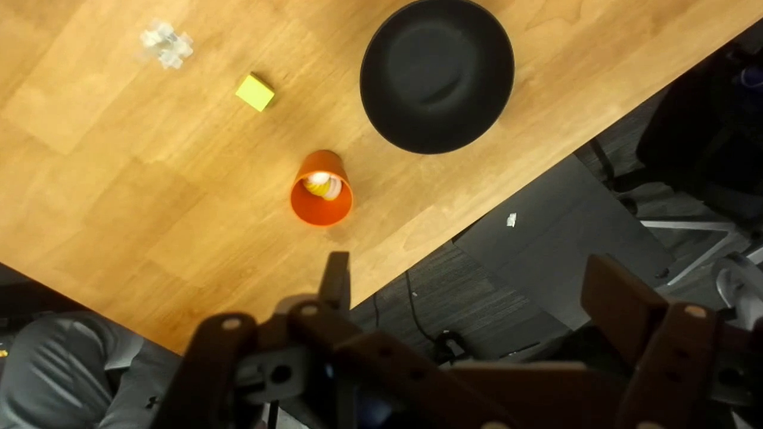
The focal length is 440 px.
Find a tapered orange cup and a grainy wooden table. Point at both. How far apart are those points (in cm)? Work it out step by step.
Tapered orange cup: pixel (322, 213), depth ≈ 56.0 cm
Grainy wooden table: pixel (149, 149), depth ≈ 55.7 cm
Offset across the image ≈ 23.3 cm
Depth offset = 56.0 - 55.7 = 0.3 cm
Total distance = sqrt(offset across the image^2 + depth offset^2) = sqrt(23.3^2 + 0.3^2) = 23.3 cm
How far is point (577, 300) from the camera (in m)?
1.14
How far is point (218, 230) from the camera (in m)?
0.63
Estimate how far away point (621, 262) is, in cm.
108.6
